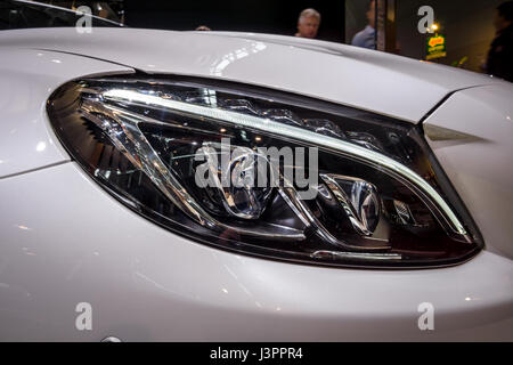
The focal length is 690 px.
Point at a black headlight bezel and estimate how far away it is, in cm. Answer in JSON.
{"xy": [300, 104], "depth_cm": 102.5}
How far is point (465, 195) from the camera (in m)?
0.987
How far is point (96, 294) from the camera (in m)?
0.903
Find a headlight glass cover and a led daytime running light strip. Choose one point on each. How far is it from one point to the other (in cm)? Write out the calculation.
Headlight glass cover: at (267, 170), depth ≈ 95.9 cm
Led daytime running light strip: at (286, 134), depth ≈ 97.6 cm
Gap in the image plane ≈ 5.9 cm
Depth gap = 97.6 - 95.9 = 1.7 cm
Total distance = √(gap in the image plane² + depth gap²) = √(5.9² + 1.7²) = 6.1 cm
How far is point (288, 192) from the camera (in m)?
0.957
